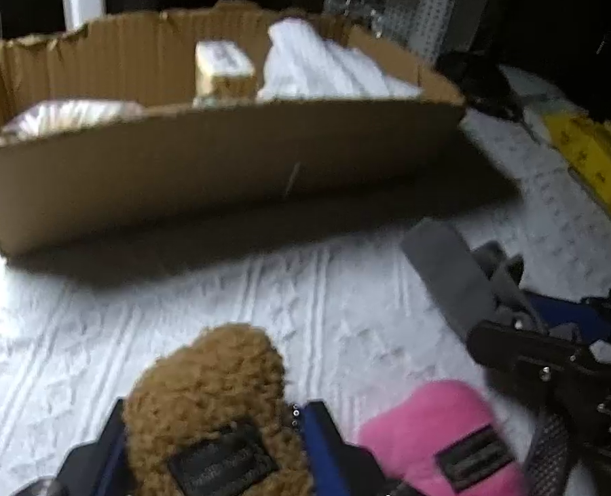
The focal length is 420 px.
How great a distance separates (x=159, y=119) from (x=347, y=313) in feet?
0.37

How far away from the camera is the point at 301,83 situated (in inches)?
9.51

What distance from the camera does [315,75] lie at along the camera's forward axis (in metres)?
0.24

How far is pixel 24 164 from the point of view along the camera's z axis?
123 mm

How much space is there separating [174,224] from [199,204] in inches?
0.63

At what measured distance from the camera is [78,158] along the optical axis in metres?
0.14

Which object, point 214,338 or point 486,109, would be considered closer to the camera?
point 214,338

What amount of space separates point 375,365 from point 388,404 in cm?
1.8

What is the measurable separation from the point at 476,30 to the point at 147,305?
55.0cm

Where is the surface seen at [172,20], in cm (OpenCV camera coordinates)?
(-7.6, -15.0, 22.9)

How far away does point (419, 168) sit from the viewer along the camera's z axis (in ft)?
0.87

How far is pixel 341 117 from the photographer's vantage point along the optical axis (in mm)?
186

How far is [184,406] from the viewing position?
95mm

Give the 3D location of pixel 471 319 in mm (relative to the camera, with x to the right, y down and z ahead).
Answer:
(73, 28, 169)

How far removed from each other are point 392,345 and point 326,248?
5.9 centimetres

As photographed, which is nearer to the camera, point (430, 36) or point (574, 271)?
point (574, 271)

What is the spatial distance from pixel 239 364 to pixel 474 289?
0.11m

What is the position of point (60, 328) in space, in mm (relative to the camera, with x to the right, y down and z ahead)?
(-96, 30, 141)

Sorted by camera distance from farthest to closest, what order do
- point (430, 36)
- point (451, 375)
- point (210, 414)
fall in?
point (430, 36), point (451, 375), point (210, 414)

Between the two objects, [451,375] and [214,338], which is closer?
[214,338]

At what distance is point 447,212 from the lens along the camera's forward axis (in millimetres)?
261

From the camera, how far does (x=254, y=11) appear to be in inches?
10.02

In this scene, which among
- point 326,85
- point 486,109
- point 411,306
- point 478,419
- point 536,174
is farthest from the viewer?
point 486,109
